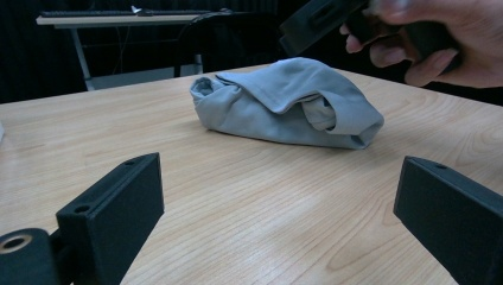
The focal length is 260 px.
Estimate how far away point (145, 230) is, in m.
0.07
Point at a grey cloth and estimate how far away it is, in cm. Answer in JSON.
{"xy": [287, 103], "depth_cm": 26.6}
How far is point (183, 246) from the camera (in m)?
0.16
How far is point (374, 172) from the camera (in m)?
0.23
